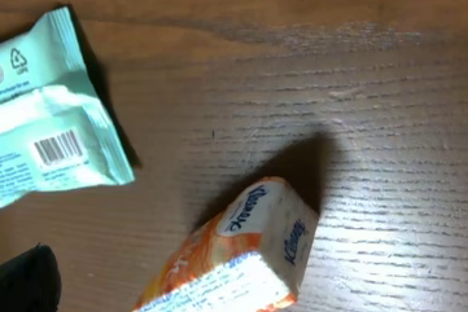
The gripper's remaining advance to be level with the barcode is 10.7 centimeters.
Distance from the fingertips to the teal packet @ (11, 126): 16.6 centimeters.
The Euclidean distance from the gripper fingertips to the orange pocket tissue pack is 5.2 centimeters.
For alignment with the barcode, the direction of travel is left.
